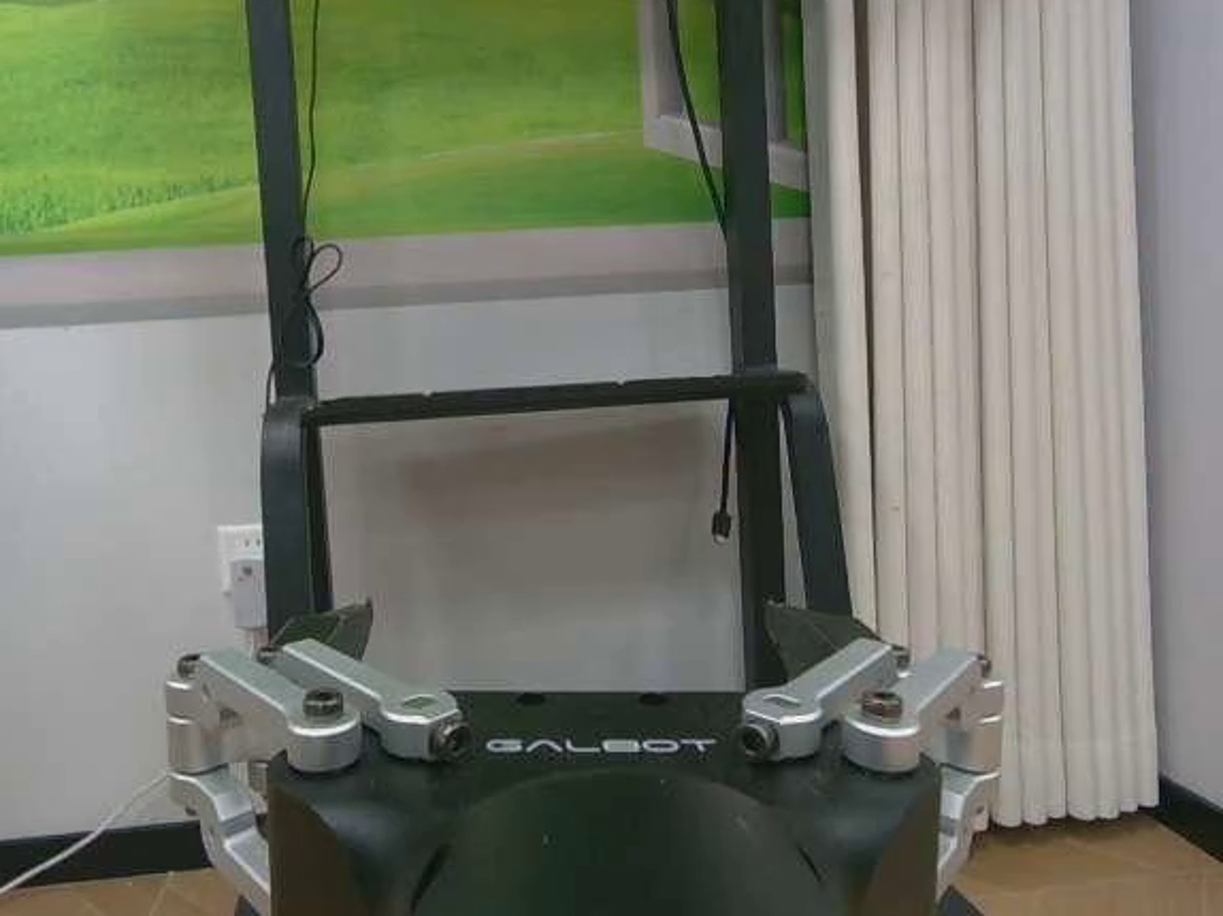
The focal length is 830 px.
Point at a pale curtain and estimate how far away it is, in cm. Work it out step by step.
Position in the image: (979, 337)
Endpoints: (823, 373), (1140, 360)
Size in the image = √((1140 - 823)² + (373 - 360)²) = 317 px
True size ≈ 37.3 cm
Distance from the camera = focal length × true size / size in the image = 830 × 37.3 / 317 = 97.7 cm
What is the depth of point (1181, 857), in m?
0.952
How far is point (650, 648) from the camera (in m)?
1.085
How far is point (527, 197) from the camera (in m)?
1.021
